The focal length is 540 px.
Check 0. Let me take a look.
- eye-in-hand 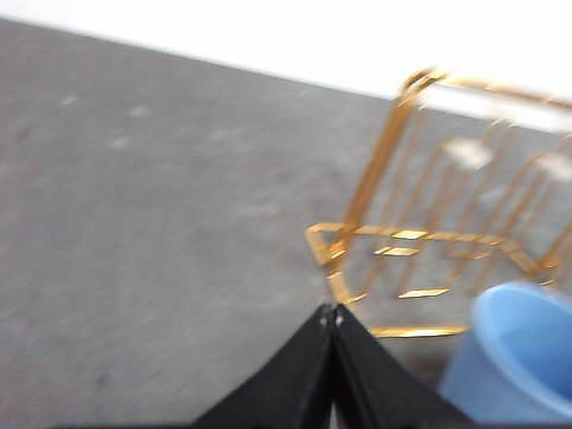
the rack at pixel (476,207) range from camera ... 612 millimeters
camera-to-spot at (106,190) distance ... 444 millimeters
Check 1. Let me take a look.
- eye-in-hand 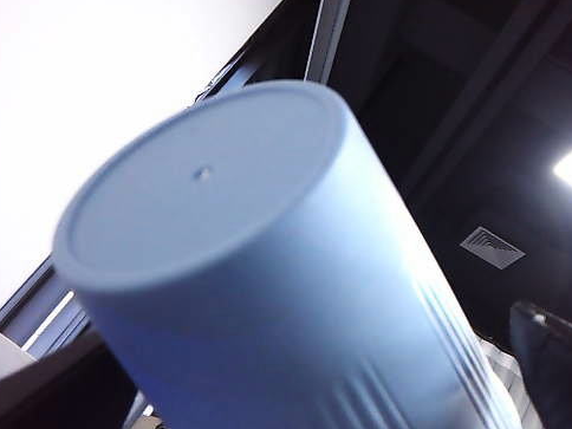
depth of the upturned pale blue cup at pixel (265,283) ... 83 millimeters
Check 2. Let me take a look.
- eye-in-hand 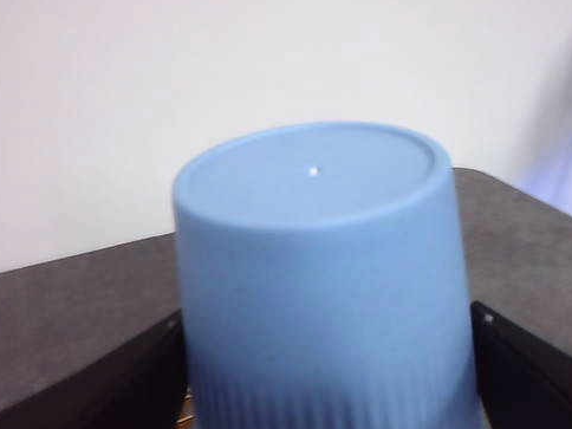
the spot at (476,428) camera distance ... 113 millimeters
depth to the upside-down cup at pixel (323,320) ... 89 millimeters
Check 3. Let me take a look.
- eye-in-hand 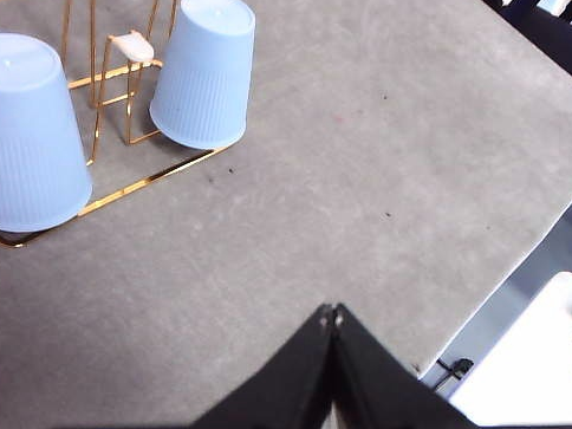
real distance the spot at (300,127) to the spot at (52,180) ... 282 millimeters
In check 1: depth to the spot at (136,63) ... 1218 millimeters
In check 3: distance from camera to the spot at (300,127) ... 584 millimeters
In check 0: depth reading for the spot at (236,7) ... 710 millimeters
